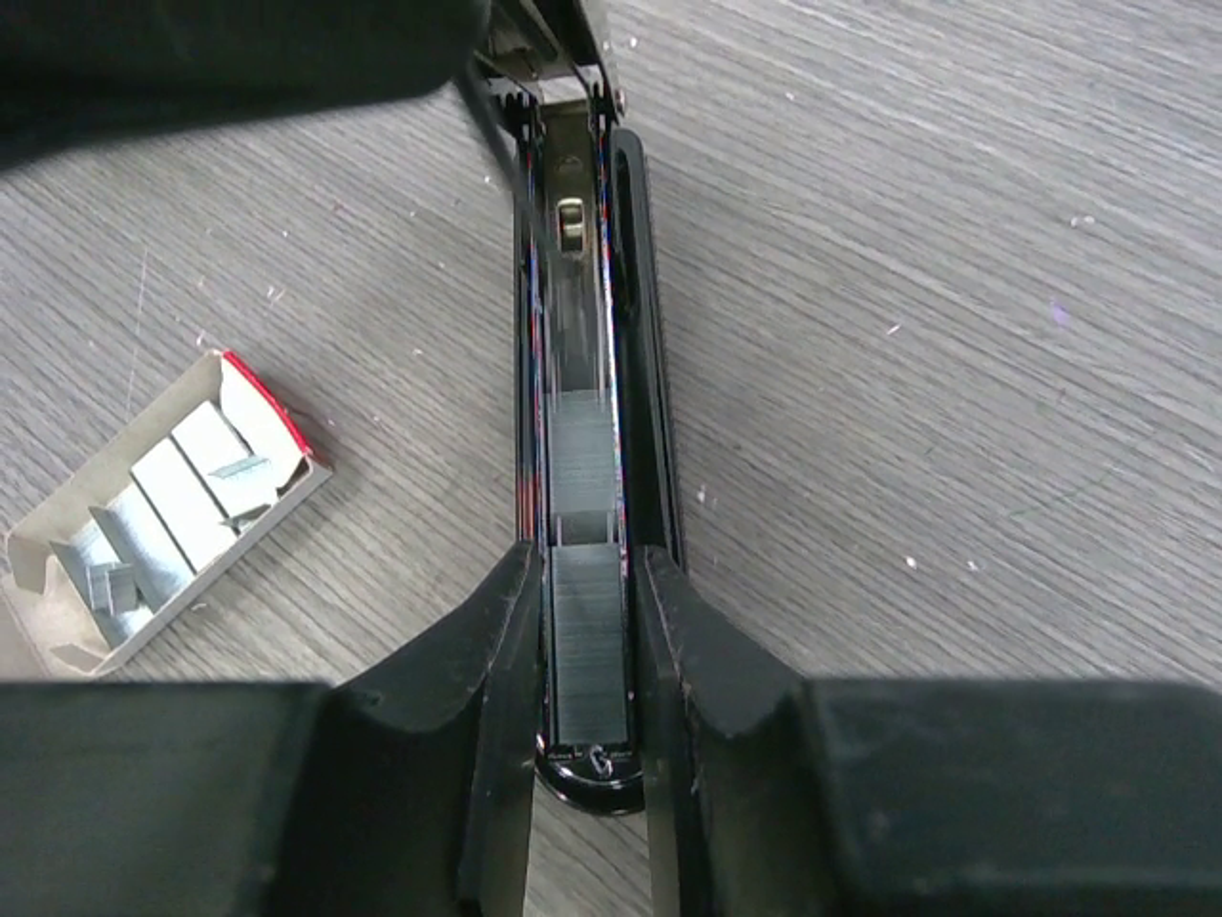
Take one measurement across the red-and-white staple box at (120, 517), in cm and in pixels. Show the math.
Actual size ~ 4.3 cm
Edges: (78, 471), (197, 601)
Size in pixels = sqrt((197 - 78)**2 + (601 - 471)**2) = 176 px
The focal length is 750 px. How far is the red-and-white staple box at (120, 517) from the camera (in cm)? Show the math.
Depth = focal length * actual size / size in pixels = 750 * 4.3 / 176 = 18.3 cm
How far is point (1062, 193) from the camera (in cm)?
16.6
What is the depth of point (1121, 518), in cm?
14.8
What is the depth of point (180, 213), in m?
0.20
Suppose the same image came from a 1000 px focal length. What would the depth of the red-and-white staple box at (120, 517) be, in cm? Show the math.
Depth = focal length * actual size / size in pixels = 1000 * 4.3 / 176 = 24.4 cm
